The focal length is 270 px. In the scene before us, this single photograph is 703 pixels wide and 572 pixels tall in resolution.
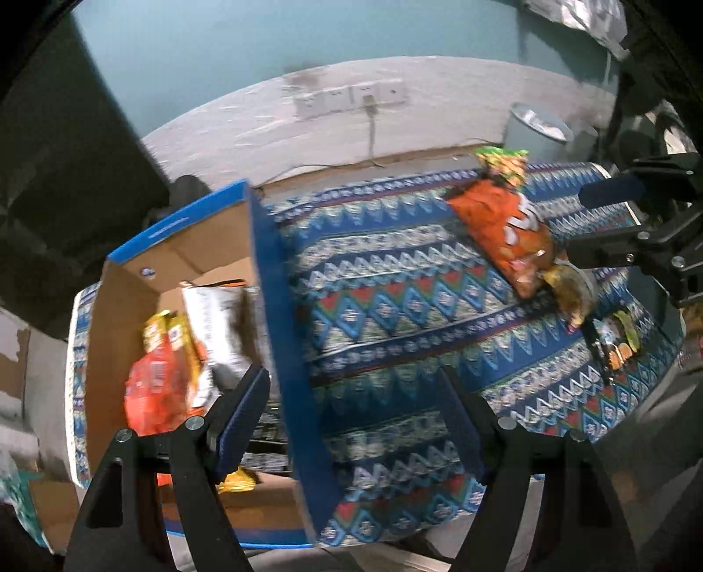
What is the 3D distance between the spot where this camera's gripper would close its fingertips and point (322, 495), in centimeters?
10.0

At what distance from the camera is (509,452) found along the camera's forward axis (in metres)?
0.056

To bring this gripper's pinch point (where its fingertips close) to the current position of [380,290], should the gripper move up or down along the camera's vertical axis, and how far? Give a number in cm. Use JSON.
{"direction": "up", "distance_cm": 4.1}

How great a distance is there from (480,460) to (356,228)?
0.952 feet

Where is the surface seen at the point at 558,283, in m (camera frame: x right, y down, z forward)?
(0.242, -0.015, 0.245)

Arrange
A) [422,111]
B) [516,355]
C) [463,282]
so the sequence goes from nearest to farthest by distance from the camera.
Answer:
[516,355]
[463,282]
[422,111]

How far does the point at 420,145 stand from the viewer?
2.830ft

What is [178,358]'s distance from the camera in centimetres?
23.4

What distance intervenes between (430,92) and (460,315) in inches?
31.40

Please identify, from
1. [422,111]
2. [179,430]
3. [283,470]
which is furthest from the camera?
[422,111]

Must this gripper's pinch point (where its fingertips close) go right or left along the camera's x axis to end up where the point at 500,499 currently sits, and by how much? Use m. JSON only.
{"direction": "right", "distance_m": 0.035}

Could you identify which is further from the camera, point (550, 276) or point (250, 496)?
point (550, 276)

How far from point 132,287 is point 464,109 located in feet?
3.465

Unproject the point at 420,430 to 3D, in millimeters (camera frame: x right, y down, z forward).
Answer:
(64, 122, 217)

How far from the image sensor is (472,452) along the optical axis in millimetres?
67

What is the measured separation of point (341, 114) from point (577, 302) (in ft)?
2.637

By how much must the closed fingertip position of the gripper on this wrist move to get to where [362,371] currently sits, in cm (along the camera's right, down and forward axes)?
(1.2, 3.4, 11.0)

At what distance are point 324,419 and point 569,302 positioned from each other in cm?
30.7

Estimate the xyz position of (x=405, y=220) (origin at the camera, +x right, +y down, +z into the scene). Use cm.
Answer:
(7.0, -9.5, 32.6)

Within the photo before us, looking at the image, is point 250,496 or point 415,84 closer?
point 250,496

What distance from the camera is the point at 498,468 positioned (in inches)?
2.05

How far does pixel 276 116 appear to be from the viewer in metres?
0.667

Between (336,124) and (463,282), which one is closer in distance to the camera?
(463,282)

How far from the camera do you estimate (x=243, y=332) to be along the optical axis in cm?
26.4

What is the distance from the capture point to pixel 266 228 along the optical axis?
253mm

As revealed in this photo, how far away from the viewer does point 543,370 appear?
0.233 meters

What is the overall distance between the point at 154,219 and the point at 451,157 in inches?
42.16
